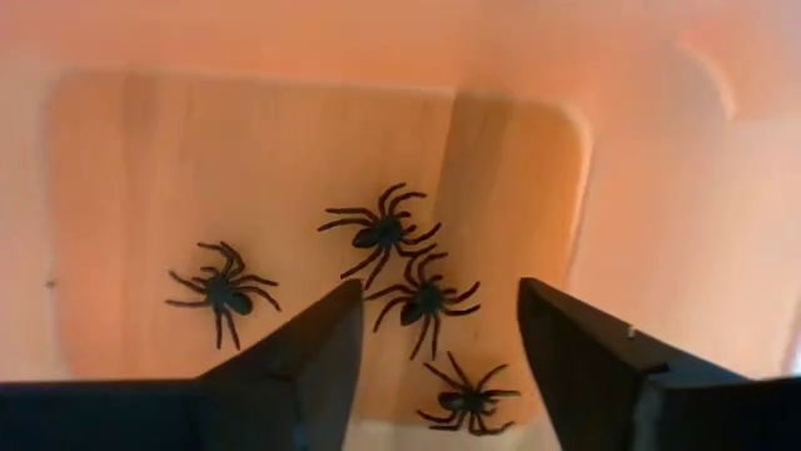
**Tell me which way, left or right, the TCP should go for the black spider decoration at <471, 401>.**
I'm going with right.

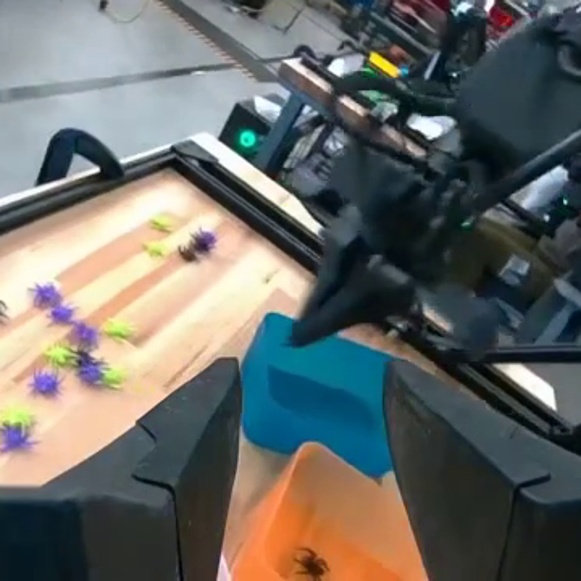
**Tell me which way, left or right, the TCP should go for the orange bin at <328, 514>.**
I'm going with right.

